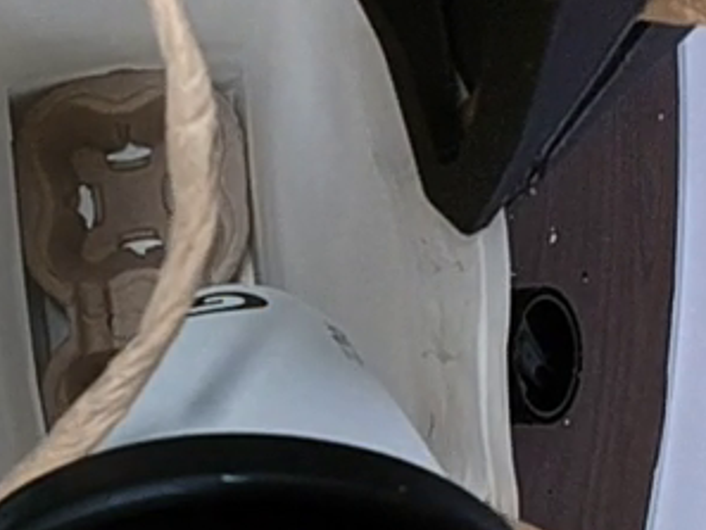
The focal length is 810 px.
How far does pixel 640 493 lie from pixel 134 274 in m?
0.488

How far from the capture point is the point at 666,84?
733 mm

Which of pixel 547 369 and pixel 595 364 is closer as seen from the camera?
pixel 547 369

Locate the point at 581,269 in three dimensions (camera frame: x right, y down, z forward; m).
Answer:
(0.179, 0.002, 0.619)

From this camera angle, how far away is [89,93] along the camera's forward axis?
0.343 meters

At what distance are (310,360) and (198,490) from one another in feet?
0.180

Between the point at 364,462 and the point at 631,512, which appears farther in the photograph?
the point at 631,512

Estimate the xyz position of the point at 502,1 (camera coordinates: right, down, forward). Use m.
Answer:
(0.019, -0.033, 0.098)

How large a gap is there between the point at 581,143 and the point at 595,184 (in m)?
0.035

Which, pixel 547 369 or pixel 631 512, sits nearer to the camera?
pixel 547 369

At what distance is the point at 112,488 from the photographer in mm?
76

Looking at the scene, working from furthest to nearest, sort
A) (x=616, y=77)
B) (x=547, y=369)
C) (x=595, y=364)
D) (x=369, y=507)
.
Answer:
(x=595, y=364) → (x=547, y=369) → (x=616, y=77) → (x=369, y=507)

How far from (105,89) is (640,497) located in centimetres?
54.4

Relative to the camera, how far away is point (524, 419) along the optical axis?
50.9 centimetres

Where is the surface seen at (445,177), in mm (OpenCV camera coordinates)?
(17, -16, 146)

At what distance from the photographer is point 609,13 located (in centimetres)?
9.8

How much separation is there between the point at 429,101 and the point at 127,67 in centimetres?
23.7

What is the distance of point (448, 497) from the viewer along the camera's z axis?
0.084 metres

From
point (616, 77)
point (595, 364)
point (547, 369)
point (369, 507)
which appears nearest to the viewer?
point (369, 507)

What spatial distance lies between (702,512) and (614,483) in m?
0.100

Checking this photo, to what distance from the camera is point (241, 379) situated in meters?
0.113

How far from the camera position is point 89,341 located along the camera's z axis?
0.357 metres

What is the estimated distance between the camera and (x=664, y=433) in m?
0.674
